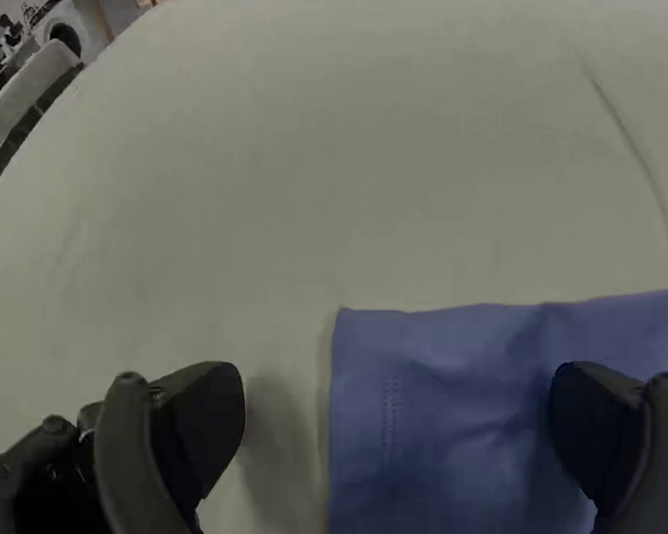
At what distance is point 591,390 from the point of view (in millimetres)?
59

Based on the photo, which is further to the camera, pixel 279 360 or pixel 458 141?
pixel 458 141

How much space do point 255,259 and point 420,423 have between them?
0.088 m

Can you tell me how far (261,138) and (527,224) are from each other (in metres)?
0.145

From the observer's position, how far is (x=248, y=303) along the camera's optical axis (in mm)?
122

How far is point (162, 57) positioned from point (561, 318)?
0.466m

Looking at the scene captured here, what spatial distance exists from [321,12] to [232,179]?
0.237 meters

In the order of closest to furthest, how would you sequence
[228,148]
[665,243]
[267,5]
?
[665,243] → [228,148] → [267,5]

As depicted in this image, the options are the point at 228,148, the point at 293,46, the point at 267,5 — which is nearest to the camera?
the point at 228,148

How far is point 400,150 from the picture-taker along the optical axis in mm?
138

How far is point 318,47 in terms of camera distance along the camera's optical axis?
20.7 centimetres

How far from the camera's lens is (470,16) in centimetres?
19.6

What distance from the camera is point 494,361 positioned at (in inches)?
3.50

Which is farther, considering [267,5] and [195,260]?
[267,5]

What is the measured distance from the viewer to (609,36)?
155 mm

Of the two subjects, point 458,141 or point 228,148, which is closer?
point 458,141

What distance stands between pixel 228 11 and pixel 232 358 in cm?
47.2

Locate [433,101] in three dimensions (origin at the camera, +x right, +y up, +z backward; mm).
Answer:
(53, 92, -149)

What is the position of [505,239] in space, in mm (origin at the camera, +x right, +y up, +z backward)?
(65, 9, -107)

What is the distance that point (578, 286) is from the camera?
0.299 feet

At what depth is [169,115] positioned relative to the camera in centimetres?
21.1

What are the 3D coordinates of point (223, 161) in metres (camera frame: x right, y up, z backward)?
(-0.064, 0.057, -0.164)

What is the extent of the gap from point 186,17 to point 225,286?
552 mm
